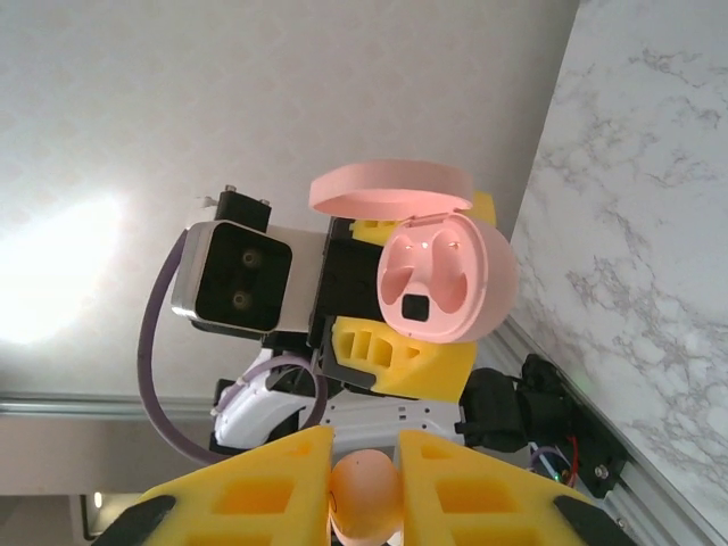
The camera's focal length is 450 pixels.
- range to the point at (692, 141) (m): 0.419
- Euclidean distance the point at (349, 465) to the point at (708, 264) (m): 0.438
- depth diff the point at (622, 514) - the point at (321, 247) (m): 0.234
